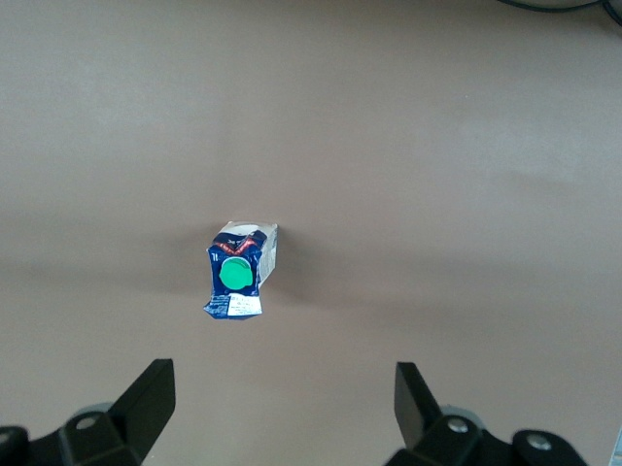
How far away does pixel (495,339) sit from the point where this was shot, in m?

roughly 0.62 m

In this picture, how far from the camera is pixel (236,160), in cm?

roughly 56 cm

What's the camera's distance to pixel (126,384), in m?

roughly 0.62 m

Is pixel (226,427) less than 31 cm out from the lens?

no

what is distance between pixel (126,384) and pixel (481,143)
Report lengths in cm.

roughly 68 cm

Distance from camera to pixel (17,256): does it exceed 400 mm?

yes

